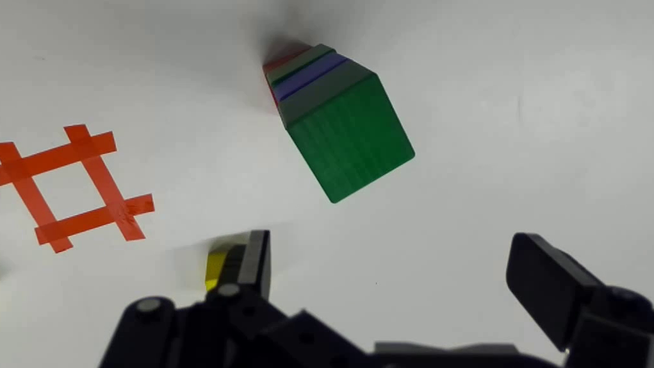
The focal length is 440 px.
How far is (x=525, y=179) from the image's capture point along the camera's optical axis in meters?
0.49

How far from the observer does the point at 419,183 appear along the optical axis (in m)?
0.47

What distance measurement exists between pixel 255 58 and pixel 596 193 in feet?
1.34

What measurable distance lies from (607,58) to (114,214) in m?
0.51

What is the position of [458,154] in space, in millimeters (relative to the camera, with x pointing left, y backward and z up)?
(-135, -462, 31)

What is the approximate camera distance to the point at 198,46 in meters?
0.37

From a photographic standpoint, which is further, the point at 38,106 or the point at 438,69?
the point at 438,69

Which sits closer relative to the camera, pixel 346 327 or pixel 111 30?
pixel 111 30

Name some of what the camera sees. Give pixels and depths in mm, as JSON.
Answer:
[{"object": "flat tape zone", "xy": [52, 158], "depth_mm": 381}]

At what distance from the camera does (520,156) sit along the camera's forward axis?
0.48 m

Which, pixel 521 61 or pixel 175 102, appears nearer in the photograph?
pixel 175 102

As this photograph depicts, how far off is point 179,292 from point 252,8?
0.967ft

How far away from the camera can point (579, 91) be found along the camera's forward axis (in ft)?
1.52

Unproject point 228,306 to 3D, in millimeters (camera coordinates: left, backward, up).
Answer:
(25, -108, -31)

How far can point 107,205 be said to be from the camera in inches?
16.04

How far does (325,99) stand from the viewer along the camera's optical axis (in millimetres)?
209

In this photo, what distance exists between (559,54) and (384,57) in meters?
0.18

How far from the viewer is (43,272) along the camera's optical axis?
42.0 cm
